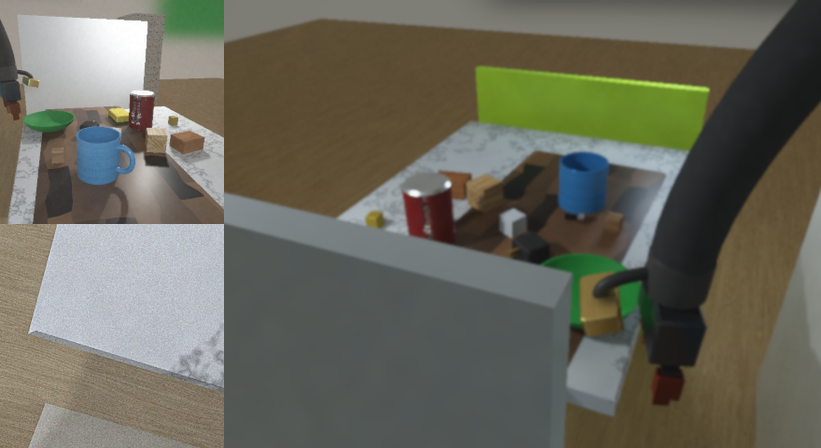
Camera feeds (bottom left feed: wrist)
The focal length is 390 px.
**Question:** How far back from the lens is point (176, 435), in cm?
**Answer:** roughly 79.6 cm

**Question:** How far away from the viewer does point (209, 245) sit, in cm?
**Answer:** roughly 10.5 cm

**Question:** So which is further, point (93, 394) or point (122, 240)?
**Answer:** point (93, 394)

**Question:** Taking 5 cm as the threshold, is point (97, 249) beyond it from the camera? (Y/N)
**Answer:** Y

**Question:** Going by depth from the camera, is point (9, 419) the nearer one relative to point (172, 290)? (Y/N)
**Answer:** N

